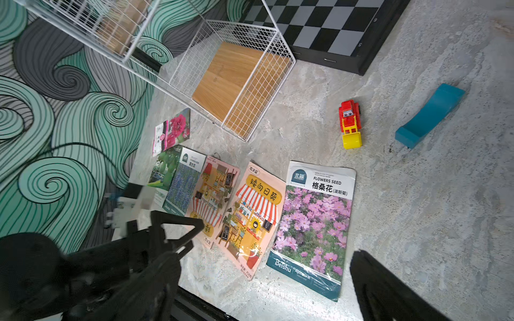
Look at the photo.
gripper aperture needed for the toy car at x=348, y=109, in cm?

3.0 centimeters

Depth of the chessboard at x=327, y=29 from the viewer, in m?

0.319 meters

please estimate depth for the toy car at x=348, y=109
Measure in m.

0.271 meters

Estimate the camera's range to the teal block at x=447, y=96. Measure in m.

0.220 meters

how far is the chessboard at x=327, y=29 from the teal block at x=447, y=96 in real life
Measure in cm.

20.5 centimeters

